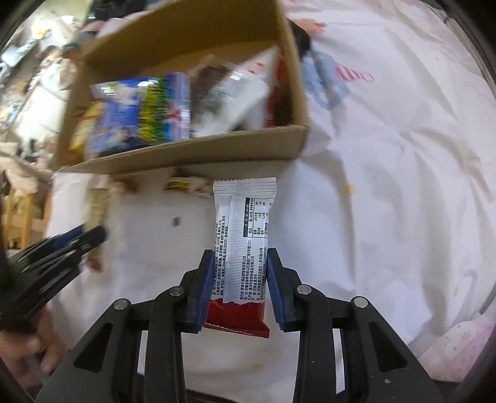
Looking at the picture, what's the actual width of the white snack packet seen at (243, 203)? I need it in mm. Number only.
32
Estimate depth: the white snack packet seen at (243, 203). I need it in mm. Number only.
123
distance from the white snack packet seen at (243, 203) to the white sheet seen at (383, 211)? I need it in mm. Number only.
122
